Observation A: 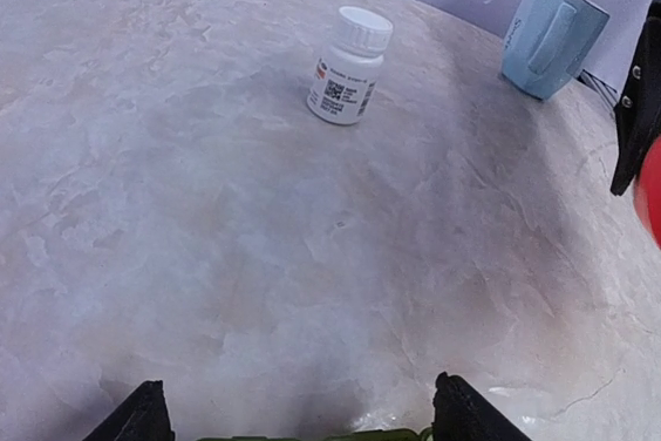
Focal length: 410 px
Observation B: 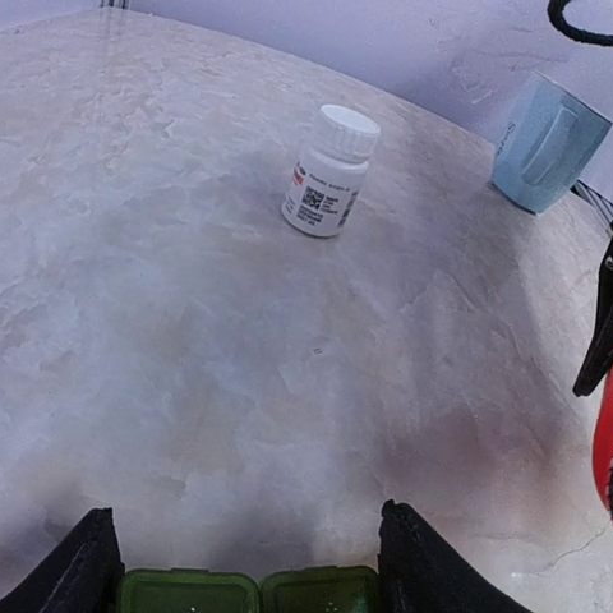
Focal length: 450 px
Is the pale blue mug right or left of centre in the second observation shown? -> right
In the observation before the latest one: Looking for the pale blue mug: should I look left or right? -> right
